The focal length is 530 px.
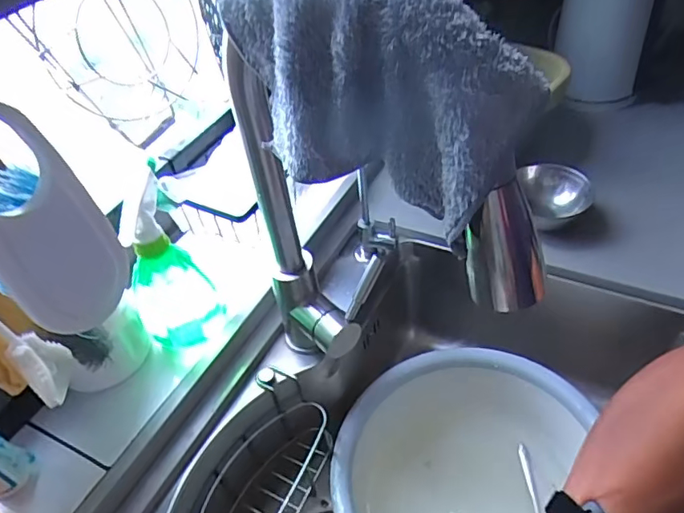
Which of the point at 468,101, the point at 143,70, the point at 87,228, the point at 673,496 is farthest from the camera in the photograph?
the point at 143,70

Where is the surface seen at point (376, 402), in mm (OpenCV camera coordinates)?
(44, 187, 676)

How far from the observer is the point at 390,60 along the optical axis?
289 mm

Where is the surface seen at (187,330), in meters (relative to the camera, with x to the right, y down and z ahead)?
(-0.168, 0.081, 0.580)

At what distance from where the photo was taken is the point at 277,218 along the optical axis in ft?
1.680

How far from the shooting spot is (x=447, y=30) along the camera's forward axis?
26.8 cm

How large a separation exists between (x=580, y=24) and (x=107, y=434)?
0.807m

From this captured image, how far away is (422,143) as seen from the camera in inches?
12.61

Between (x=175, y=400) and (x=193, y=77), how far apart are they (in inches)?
13.29

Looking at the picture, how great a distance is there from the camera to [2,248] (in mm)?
180

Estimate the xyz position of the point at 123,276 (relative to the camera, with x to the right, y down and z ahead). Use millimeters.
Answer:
(-91, 9, 224)

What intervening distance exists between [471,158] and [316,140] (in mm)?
104

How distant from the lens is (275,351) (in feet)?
2.033

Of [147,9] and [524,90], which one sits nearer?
[524,90]

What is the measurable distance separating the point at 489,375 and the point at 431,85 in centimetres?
49.2

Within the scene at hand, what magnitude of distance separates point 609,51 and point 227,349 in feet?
2.338

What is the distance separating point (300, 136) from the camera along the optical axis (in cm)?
33.9

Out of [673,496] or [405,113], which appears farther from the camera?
[673,496]

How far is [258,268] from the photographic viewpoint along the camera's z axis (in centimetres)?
62.0

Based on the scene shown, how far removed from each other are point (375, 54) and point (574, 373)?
1.979 feet

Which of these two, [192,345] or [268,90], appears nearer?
[268,90]

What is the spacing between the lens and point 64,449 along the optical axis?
518 mm

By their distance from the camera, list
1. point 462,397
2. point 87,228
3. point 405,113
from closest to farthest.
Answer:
point 87,228 → point 405,113 → point 462,397
